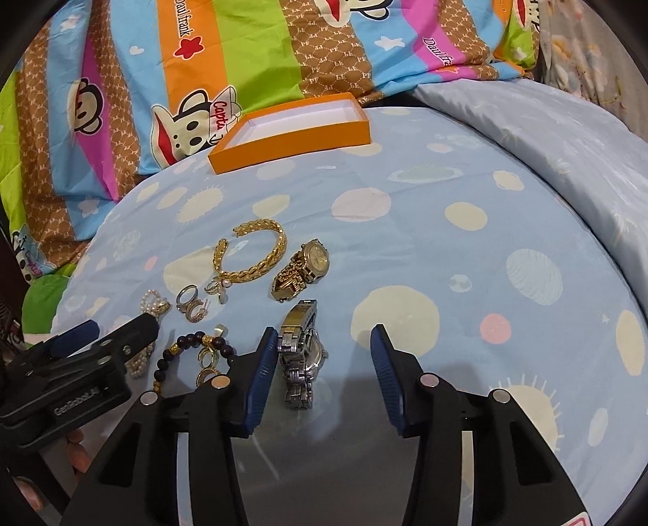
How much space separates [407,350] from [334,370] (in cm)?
3.9

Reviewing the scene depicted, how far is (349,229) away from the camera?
0.18 metres

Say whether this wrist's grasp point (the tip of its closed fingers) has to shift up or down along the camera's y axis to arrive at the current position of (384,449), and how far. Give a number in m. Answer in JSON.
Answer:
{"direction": "down", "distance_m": 0.044}

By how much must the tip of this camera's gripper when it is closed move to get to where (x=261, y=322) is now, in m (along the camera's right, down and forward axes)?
(-0.040, -0.006, 0.018)

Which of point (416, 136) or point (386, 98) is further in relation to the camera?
point (386, 98)

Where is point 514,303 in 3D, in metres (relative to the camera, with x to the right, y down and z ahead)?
(0.113, 0.019, 0.119)

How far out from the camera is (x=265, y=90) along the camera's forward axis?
0.40m

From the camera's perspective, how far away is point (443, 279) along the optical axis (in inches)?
5.54

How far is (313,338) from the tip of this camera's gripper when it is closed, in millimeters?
8

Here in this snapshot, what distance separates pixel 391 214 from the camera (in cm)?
18.6

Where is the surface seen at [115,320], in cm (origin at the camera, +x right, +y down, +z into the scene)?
(-20.0, 4.6, 17.3)

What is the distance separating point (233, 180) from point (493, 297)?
0.949 feet

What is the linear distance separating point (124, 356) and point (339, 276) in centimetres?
13.9

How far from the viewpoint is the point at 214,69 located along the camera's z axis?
1.159ft

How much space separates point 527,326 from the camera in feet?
0.35

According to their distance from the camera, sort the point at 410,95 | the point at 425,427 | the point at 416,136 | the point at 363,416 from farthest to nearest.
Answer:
the point at 410,95
the point at 416,136
the point at 363,416
the point at 425,427

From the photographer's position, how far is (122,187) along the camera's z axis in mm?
430

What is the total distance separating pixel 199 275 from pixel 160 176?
0.34 metres

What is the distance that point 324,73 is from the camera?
15.38 inches

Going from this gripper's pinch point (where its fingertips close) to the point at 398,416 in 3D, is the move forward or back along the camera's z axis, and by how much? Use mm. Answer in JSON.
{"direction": "back", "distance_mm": 61}

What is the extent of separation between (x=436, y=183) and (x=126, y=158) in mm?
632

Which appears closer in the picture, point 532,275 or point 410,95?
point 532,275

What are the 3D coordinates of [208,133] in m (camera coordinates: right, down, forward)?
(-0.243, -0.287, 0.423)

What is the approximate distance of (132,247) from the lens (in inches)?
9.51

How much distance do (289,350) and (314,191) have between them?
15.6cm

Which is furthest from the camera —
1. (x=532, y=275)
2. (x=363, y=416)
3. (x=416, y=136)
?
(x=416, y=136)

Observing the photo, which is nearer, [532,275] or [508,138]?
[532,275]
